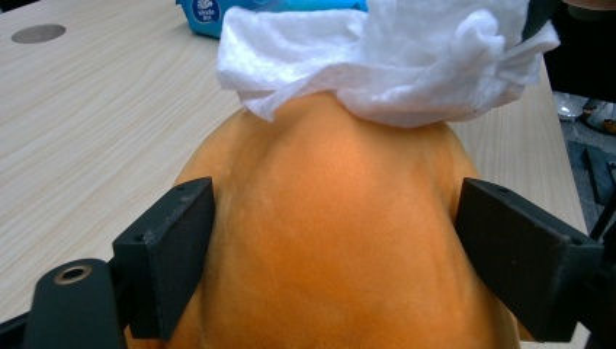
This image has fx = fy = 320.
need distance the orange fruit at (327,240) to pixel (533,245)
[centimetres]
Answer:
Approx. 4.6 centimetres
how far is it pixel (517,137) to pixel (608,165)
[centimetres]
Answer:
Approx. 129.5 centimetres
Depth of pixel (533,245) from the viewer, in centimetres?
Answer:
Approx. 6.9 centimetres
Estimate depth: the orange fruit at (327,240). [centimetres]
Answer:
Approx. 7.8 centimetres
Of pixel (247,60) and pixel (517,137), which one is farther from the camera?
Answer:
Pixel (517,137)
